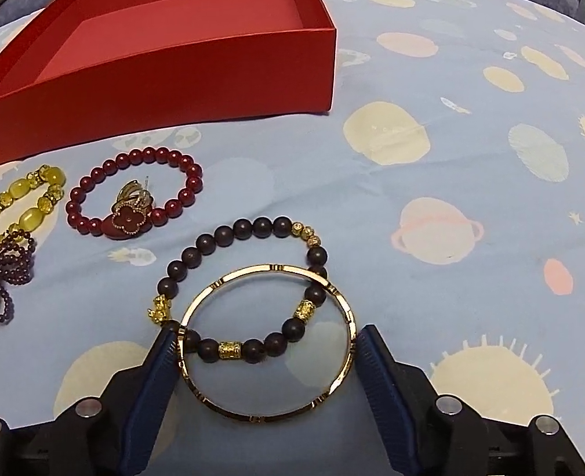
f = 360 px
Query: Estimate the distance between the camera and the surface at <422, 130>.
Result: 18.2 cm.
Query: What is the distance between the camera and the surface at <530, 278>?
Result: 13.4 cm.
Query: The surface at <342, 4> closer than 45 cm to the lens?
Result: Yes.
